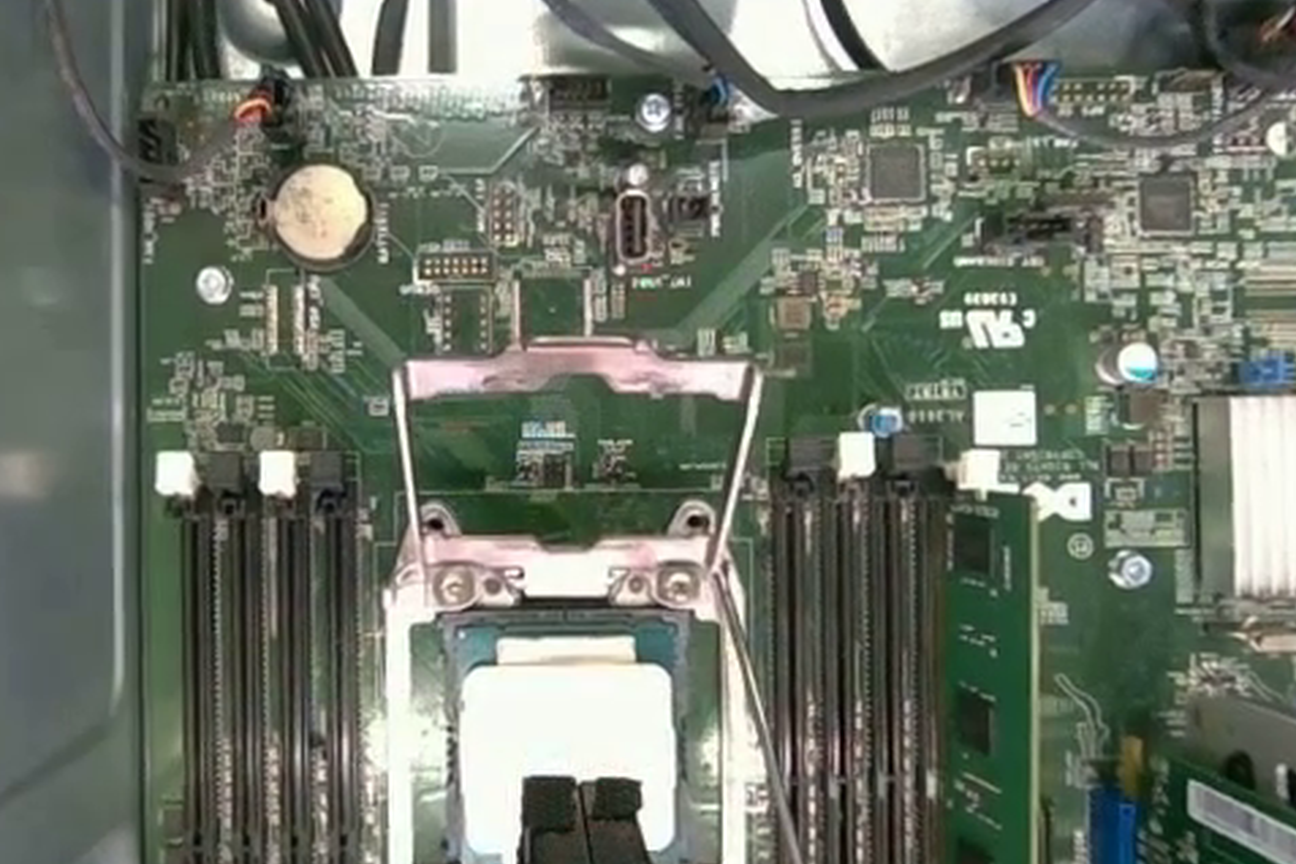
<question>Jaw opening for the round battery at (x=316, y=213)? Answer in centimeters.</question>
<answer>2.1 centimeters</answer>
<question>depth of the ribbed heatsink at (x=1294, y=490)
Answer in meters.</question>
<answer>0.219 meters</answer>
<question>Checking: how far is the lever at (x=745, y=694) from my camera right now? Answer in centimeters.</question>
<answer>22.6 centimeters</answer>
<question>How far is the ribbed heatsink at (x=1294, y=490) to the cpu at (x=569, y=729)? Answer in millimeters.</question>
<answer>157 millimeters</answer>
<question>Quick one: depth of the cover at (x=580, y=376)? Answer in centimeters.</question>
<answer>23.0 centimeters</answer>
